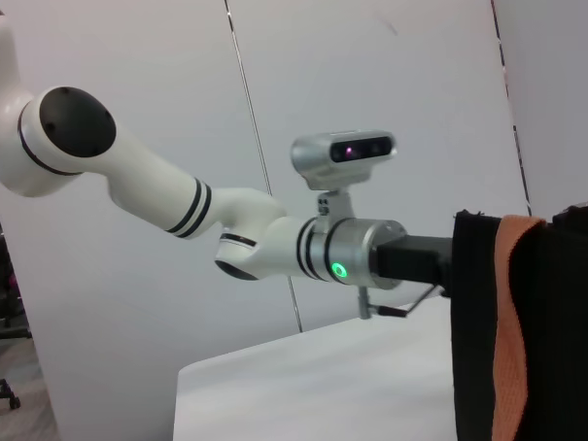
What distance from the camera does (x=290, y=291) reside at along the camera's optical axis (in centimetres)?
98.4

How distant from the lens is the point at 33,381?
9.436 ft

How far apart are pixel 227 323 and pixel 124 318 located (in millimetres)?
165

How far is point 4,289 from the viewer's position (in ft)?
10.476

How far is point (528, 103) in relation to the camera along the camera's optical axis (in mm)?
966

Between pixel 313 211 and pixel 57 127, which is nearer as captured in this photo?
pixel 57 127

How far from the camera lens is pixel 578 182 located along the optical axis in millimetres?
898

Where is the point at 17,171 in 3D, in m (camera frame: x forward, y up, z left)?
(0.561, 0.046, 0.258)

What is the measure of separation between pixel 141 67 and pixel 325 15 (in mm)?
297

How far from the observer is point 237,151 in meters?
0.934

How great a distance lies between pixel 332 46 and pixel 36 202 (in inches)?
20.70

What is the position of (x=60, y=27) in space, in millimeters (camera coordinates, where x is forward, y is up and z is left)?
(879, 283, 341)

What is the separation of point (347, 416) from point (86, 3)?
0.688 m

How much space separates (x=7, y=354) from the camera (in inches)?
134.77

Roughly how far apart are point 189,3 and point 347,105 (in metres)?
0.288

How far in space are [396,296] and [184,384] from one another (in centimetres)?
37.6

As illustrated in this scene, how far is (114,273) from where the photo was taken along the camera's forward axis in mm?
953

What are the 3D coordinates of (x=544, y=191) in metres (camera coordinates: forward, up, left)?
(0.975, 0.047, -0.415)

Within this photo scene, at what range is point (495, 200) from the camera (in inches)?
40.03

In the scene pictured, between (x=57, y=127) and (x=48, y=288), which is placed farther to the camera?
(x=48, y=288)
